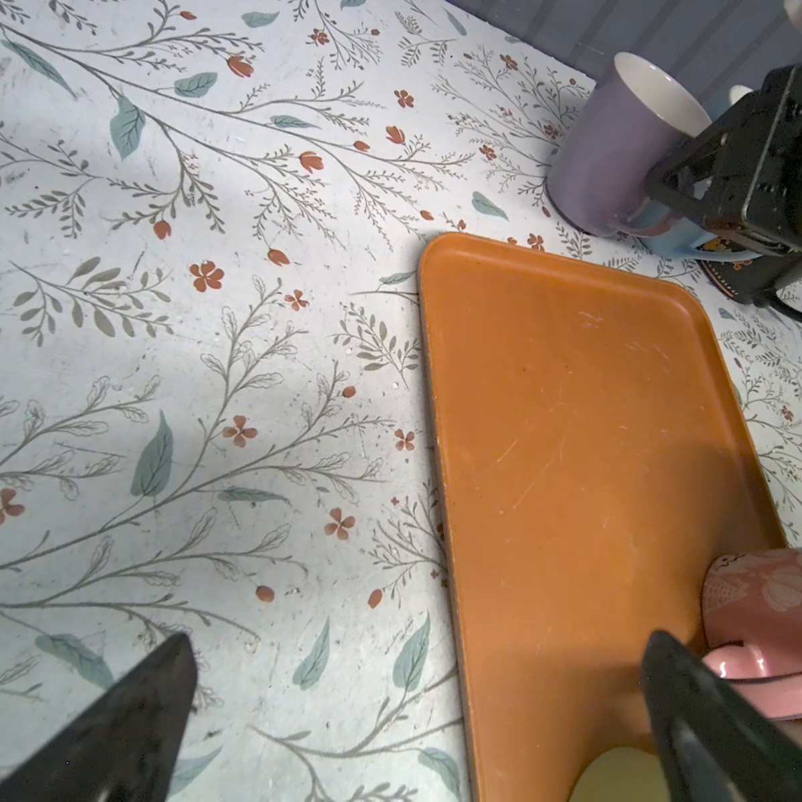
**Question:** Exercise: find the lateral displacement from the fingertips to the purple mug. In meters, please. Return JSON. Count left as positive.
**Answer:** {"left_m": -0.150}

